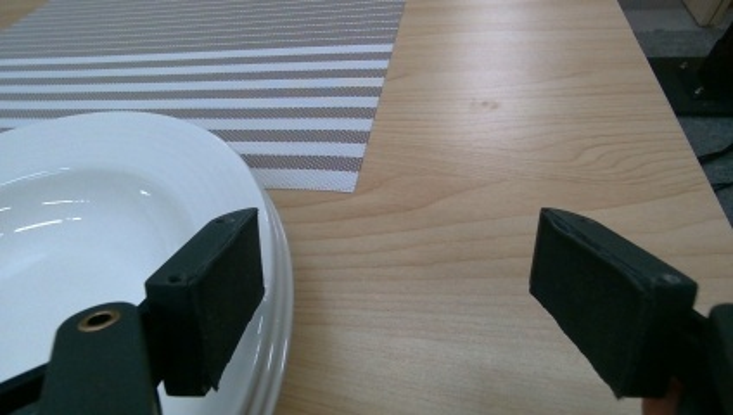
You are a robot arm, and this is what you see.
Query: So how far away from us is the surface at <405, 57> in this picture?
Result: approximately 27.3 centimetres
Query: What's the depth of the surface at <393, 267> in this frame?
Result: approximately 16.8 centimetres
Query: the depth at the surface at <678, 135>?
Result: approximately 19.5 centimetres
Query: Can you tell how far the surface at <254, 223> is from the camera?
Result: approximately 9.2 centimetres
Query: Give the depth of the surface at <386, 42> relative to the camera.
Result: approximately 29.0 centimetres
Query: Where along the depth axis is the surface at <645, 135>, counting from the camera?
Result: approximately 19.7 centimetres
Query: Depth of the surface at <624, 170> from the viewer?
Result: approximately 18.5 centimetres
